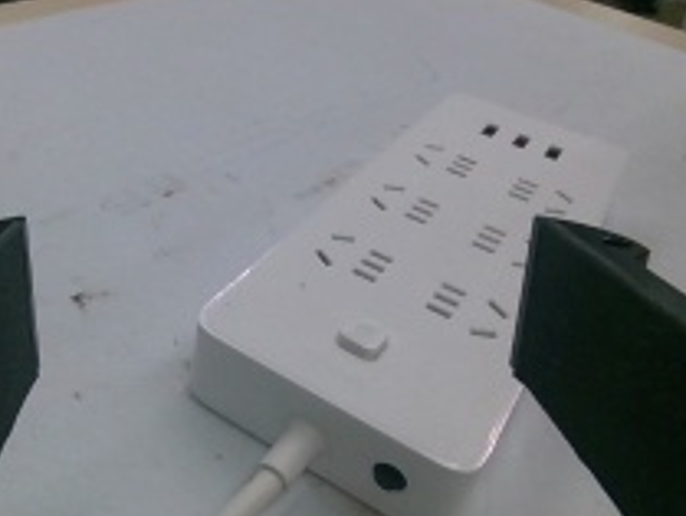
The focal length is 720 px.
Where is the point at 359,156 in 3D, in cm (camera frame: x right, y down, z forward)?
(0.7, -5.0, 35.6)

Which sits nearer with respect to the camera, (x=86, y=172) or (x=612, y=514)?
(x=612, y=514)

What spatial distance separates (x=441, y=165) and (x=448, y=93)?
14.9 centimetres

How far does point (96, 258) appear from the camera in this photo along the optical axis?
258 millimetres

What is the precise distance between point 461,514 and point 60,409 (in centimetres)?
11.8

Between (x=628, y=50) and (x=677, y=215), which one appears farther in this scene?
(x=628, y=50)

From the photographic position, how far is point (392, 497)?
7.55 inches

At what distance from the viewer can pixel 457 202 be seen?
10.95 inches

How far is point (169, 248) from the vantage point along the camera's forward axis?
0.889 ft

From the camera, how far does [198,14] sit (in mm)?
474

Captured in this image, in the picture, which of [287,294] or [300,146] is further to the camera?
[300,146]

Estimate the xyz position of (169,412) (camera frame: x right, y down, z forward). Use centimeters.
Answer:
(-5.2, 4.6, 20.9)

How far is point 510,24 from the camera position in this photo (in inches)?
21.87

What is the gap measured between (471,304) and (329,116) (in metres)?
0.183

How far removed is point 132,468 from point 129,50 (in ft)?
0.966

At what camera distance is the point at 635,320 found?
3.52 inches

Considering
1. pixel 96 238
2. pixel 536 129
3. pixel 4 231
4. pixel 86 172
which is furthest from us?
pixel 536 129

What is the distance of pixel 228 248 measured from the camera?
27.8cm

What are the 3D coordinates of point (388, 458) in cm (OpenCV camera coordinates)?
(1.1, 5.1, 18.6)

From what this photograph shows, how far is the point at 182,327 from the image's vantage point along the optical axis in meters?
0.238

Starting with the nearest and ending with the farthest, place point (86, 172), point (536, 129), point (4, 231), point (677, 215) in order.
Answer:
1. point (4, 231)
2. point (86, 172)
3. point (536, 129)
4. point (677, 215)

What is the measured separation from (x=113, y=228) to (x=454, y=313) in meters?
0.136

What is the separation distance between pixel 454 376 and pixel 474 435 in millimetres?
20
